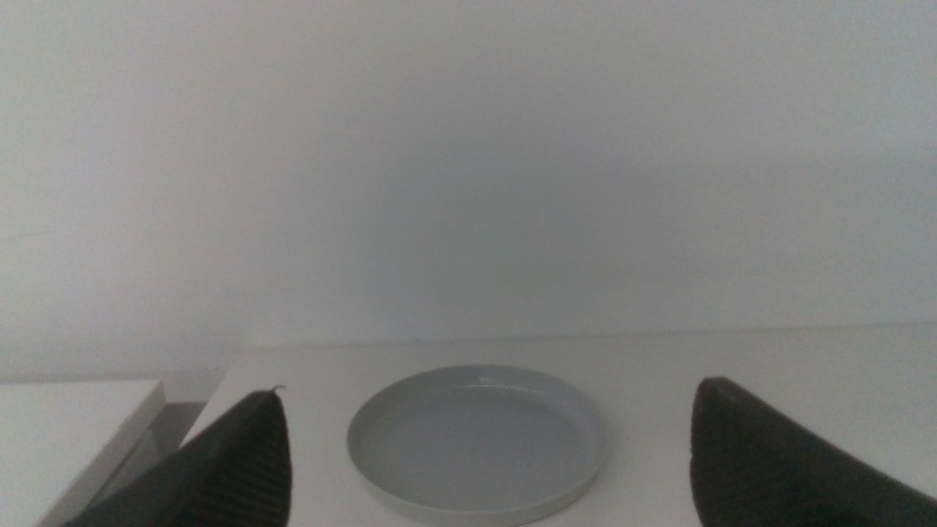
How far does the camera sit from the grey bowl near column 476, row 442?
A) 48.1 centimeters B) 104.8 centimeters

A)

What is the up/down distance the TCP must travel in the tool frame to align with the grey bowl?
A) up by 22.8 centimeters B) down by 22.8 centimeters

B)

